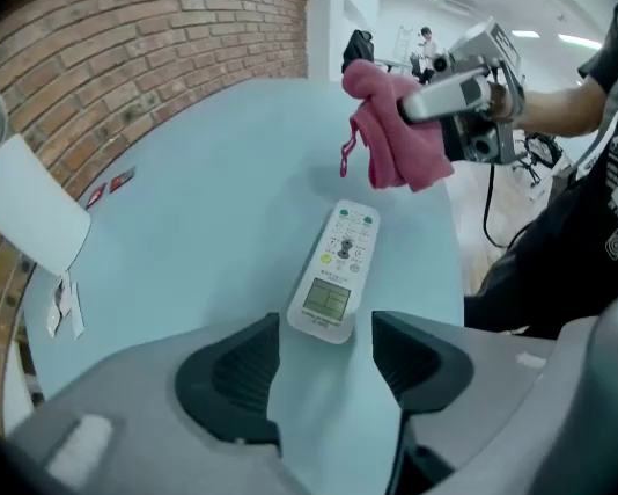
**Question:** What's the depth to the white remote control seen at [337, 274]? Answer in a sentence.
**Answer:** Along the camera's viewing axis, the white remote control seen at [337, 274] is 0.140 m out.

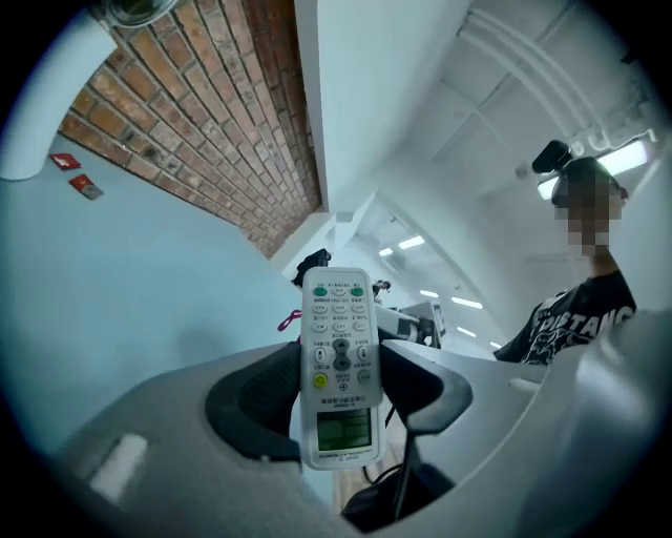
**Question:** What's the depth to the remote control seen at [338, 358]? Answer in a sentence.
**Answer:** Along the camera's viewing axis, the remote control seen at [338, 358] is 0.082 m out.

